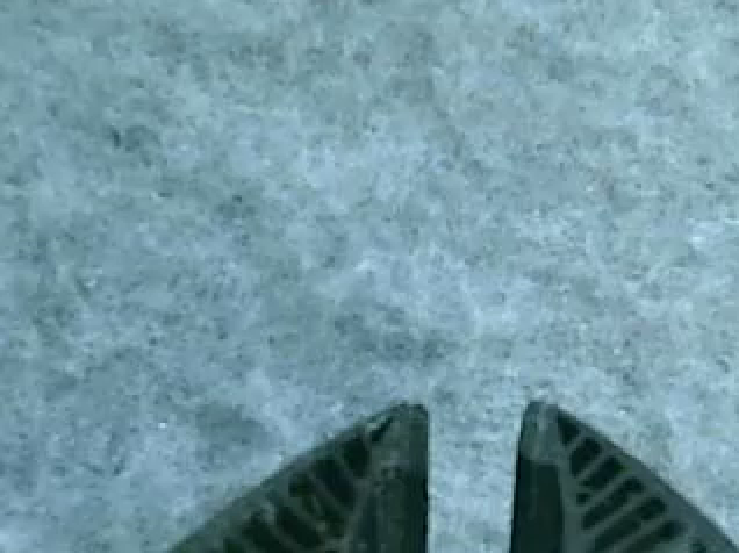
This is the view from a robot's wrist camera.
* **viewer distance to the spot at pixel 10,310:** 14cm
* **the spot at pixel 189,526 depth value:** 14cm
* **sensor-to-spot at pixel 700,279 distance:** 15cm
